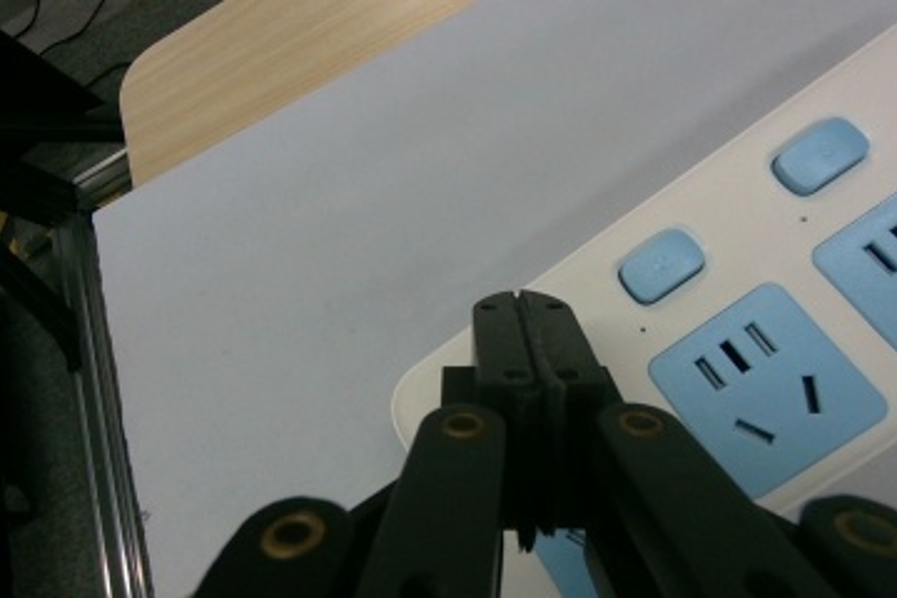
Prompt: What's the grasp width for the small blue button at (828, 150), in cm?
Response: about 1.2 centimeters

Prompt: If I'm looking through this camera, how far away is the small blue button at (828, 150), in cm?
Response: about 11.8 centimeters

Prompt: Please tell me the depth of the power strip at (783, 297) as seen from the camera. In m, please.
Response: about 0.115 meters

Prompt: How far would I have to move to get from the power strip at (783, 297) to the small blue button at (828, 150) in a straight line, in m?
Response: about 0.034 meters

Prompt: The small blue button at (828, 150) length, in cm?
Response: about 1.9 centimeters

